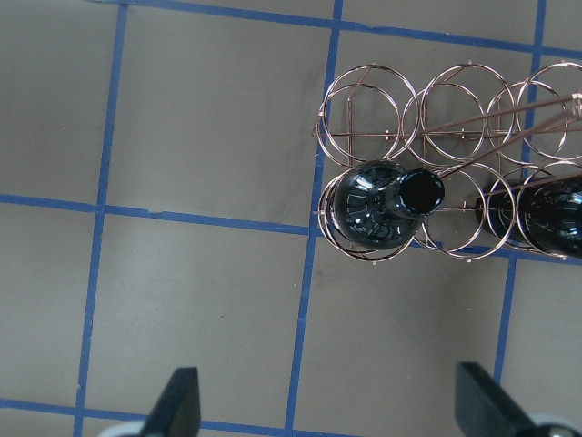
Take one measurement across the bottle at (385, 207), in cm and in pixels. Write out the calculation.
Physical size ≈ 6.7 cm
Opposite edges: (375, 249), (396, 164)
Apparent size = sqrt((396 - 375)^2 + (249 - 164)^2) = 88 px
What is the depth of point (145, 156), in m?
0.478
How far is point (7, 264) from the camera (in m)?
0.479
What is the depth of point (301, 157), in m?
0.481
